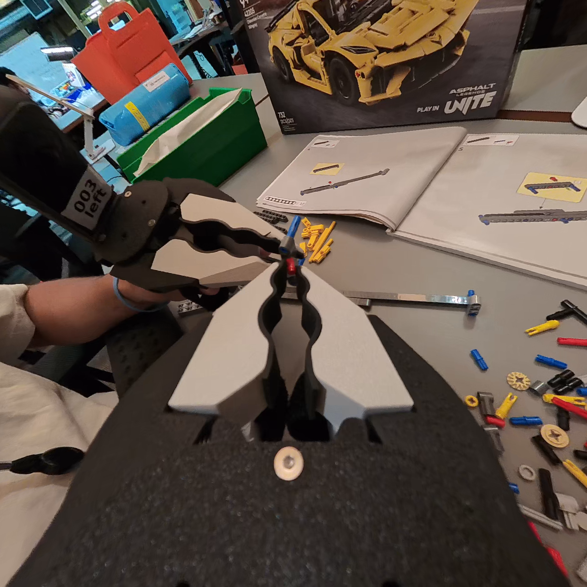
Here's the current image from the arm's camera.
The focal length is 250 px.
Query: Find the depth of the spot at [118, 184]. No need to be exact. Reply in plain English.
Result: From the lens, the spot at [118, 184] is about 31in away.
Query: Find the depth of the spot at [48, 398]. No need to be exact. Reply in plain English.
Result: From the lens, the spot at [48, 398] is about 11in away.
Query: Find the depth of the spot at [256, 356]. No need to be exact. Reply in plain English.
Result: From the lens, the spot at [256, 356] is about 3in away.
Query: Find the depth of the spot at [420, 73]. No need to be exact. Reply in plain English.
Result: From the lens, the spot at [420, 73] is about 13in away.
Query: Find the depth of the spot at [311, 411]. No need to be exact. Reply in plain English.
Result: From the lens, the spot at [311, 411] is about 8in away.
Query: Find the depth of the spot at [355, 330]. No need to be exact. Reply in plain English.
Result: From the lens, the spot at [355, 330] is about 3in away.
